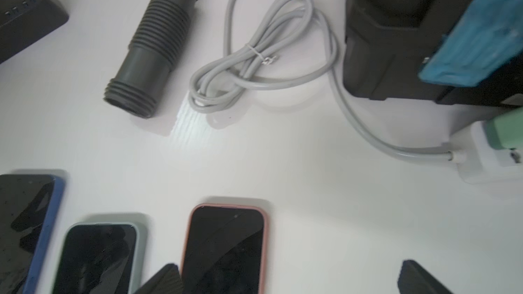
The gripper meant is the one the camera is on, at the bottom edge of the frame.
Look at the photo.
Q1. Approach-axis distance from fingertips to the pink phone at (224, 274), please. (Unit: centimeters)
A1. About 7.1 centimeters.

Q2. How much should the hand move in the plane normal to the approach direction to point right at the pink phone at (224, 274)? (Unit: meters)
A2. You'd move 0.057 meters left and 0.099 meters down.

